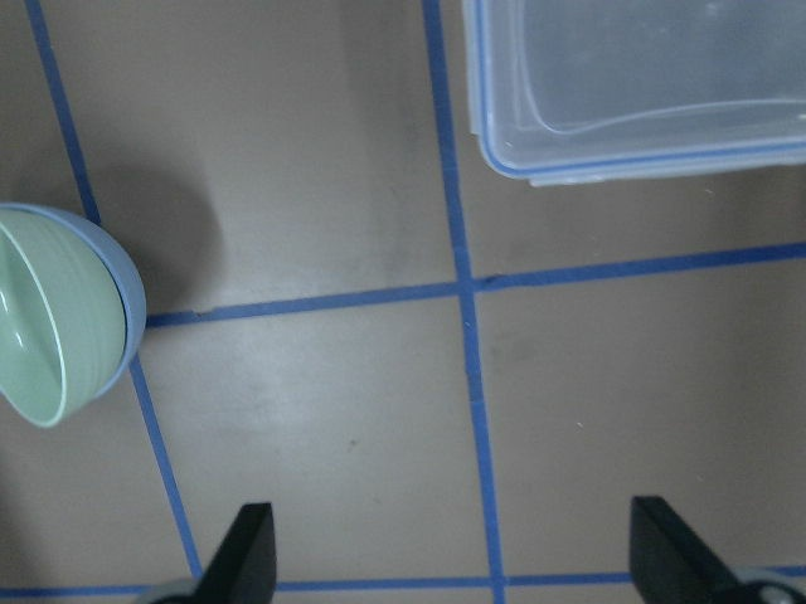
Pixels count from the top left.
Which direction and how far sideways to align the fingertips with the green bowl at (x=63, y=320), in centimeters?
19.3 centimeters to the left to line up with the green bowl at (x=63, y=320).
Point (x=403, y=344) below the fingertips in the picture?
No.
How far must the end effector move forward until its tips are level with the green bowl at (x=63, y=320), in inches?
Around 5.9 inches forward.
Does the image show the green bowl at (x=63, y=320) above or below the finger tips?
In the image, the green bowl at (x=63, y=320) is above the finger tips.
